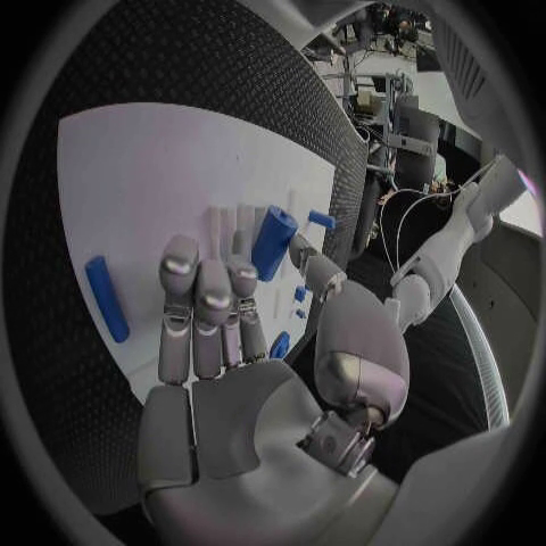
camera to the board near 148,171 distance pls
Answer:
7.4 centimeters.
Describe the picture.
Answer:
A grey robotic hand reaches over a white surface with several blue pieces on it, with a cluttered workspace in the background.
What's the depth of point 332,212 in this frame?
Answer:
33.5 centimeters.
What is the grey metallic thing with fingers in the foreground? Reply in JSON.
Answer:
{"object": "robot hand"}
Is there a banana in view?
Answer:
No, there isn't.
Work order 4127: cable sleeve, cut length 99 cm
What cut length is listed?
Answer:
The listed cut length is 99 cm.
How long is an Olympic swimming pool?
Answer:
50 metres
